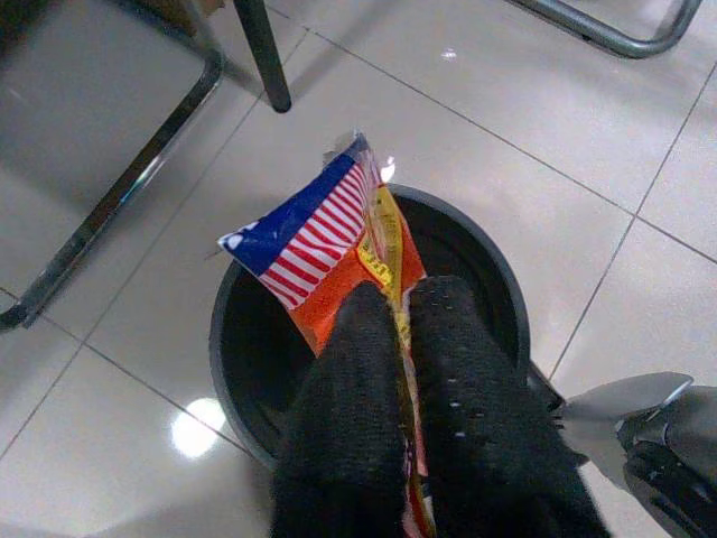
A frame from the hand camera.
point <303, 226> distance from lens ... 9.9 centimetres
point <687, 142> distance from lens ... 70.3 centimetres
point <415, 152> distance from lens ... 67.8 centimetres
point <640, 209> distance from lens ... 68.0 centimetres
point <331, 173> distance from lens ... 11.4 centimetres
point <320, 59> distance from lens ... 70.1 centimetres
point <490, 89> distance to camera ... 70.2 centimetres
